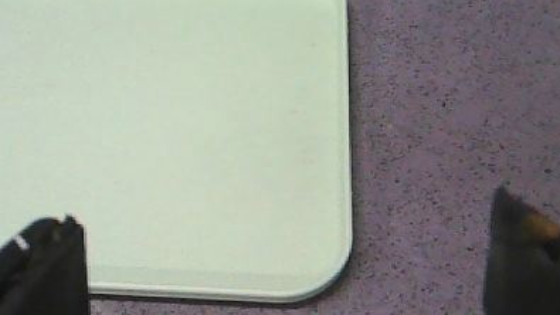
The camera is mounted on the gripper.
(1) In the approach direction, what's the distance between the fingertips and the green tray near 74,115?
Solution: Approx. 28 cm
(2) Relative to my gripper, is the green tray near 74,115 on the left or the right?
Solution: Left
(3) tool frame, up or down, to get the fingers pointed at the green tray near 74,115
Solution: Down
